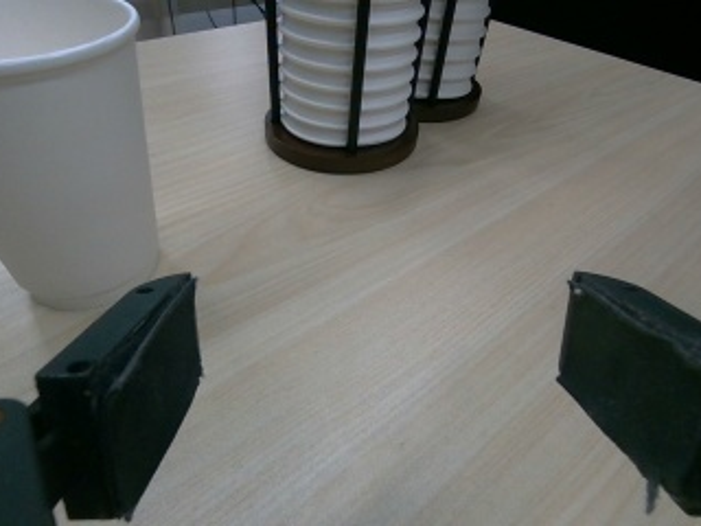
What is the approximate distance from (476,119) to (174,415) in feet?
1.10

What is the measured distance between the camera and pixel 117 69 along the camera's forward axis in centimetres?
15.2

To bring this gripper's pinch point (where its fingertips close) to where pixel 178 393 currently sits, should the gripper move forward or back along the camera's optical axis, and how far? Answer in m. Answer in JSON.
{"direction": "back", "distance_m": 0.027}

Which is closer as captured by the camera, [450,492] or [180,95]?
[450,492]

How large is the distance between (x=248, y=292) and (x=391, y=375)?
0.246 feet

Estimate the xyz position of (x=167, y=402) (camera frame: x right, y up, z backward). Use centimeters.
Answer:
(-3.2, -2.4, -8.2)

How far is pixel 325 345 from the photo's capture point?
0.20 m

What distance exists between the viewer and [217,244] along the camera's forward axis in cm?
23.9

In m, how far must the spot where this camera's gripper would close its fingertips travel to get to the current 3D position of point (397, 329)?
0.09

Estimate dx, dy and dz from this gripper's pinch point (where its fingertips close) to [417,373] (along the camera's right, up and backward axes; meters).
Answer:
(0.018, -0.036, -0.074)

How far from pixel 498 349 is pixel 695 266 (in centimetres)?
13.0

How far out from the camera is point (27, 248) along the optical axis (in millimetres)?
174

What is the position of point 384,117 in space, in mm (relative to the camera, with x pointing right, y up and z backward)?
(21, 89, -292)

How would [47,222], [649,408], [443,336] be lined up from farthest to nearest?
[443,336] → [47,222] → [649,408]

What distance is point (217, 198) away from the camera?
27.0 cm

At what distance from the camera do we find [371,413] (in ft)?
0.57

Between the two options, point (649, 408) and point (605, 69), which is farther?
point (605, 69)

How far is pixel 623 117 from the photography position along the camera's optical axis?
382mm

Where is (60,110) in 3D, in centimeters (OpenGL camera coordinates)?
(-8.7, 4.6, -14.1)

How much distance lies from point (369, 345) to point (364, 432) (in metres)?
0.04

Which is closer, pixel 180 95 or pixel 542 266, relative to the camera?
pixel 542 266

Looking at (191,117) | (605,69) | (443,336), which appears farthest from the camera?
(605,69)

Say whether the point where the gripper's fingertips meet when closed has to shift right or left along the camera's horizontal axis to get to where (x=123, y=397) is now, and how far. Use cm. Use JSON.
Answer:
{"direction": "left", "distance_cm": 4.0}

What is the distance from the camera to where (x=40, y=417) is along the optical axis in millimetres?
63

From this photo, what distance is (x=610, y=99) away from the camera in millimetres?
409

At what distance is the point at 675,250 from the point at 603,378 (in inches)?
8.62

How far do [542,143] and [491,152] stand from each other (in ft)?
0.14
